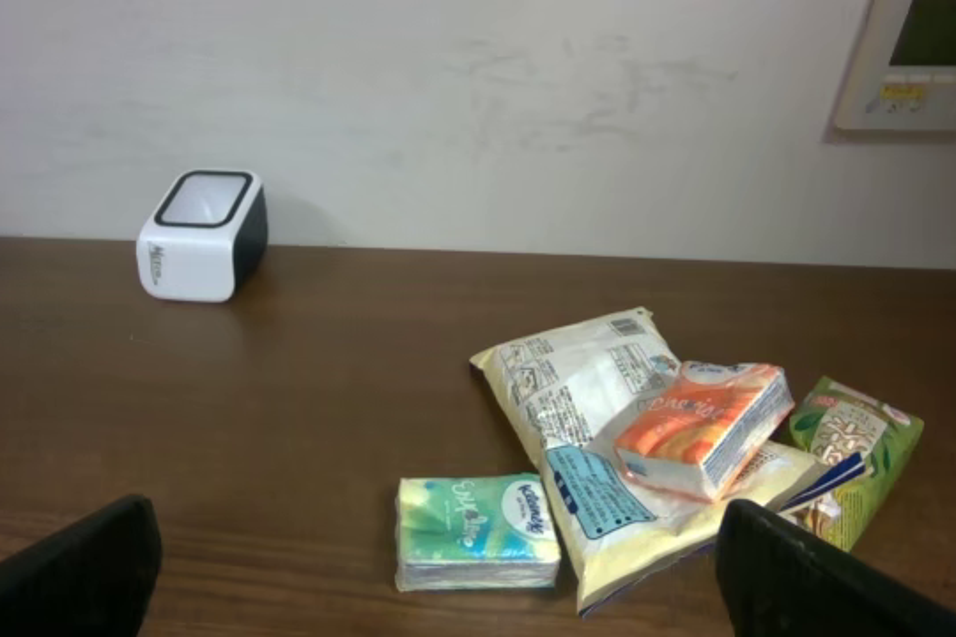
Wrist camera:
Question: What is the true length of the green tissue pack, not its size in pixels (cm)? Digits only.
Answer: 7.2

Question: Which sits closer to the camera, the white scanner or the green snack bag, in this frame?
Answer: green snack bag

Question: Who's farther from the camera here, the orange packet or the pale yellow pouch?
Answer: pale yellow pouch

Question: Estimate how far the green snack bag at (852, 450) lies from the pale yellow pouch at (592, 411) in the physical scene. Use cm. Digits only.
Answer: 12.7

